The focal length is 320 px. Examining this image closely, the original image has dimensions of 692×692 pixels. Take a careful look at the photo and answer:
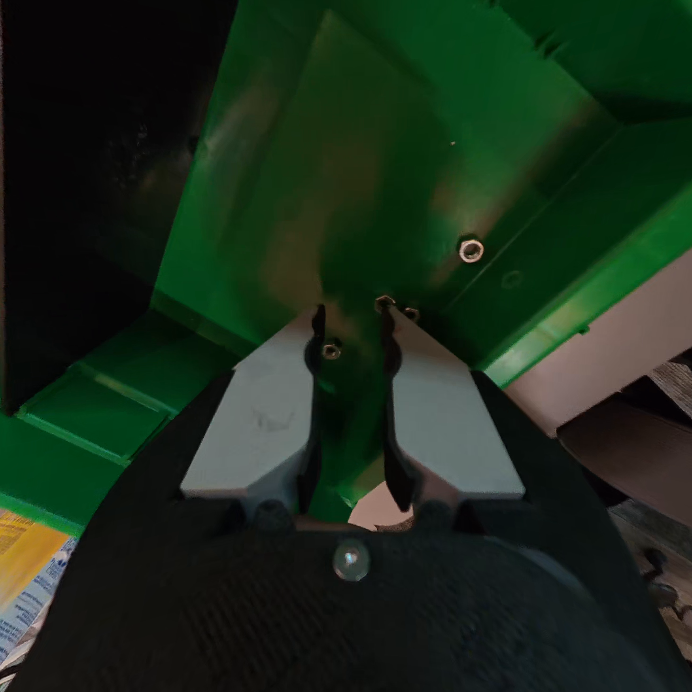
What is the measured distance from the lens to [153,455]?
7.2cm

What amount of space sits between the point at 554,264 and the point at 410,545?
0.323ft

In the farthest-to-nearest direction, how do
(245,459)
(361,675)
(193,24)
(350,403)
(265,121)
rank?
(350,403) > (265,121) > (193,24) > (245,459) > (361,675)

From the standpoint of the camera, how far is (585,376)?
0.535 feet

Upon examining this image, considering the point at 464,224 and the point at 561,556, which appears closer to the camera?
the point at 561,556

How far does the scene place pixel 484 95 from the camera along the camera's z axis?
10.7 centimetres

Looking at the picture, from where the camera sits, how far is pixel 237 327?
181 mm

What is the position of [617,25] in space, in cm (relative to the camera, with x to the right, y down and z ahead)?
(6.6, -7.7, 7.2)

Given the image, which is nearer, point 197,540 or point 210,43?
point 197,540

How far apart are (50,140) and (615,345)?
0.220 meters

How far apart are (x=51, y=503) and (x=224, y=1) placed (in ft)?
0.577

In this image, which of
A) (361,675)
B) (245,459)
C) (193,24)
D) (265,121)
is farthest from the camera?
(265,121)

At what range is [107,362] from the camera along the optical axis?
0.151m

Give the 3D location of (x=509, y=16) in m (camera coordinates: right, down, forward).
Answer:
(0.052, -0.104, 0.096)

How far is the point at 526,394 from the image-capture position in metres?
0.176

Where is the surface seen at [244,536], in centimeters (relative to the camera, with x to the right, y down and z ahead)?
(-1.7, 3.1, 5.4)

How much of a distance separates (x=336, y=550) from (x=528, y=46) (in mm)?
151

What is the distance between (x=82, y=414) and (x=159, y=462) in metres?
0.093

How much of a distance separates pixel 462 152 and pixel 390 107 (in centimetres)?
3.1

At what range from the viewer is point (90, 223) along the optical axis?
103 millimetres

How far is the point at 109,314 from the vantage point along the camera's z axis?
145 mm

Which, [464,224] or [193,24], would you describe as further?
[464,224]

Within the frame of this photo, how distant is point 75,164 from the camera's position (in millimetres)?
85
